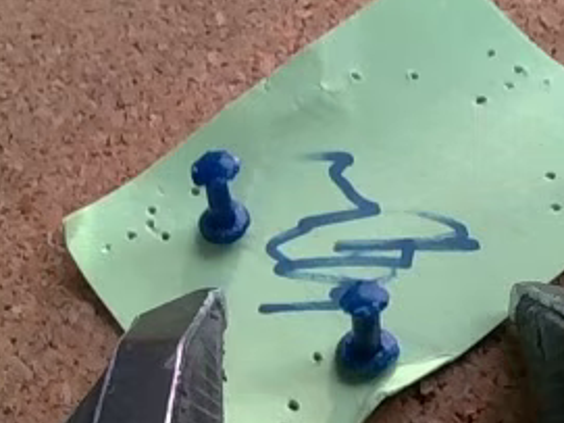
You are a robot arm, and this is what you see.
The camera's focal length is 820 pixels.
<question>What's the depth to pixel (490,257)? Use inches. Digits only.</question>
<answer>4.4</answer>
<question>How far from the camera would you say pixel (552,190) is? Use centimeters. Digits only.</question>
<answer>11.8</answer>
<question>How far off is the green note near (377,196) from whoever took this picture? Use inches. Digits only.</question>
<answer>4.7</answer>
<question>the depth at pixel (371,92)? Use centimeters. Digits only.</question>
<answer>13.0</answer>
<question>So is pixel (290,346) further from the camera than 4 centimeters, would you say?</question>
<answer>yes</answer>
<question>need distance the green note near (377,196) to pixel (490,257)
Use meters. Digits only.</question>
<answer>0.018</answer>
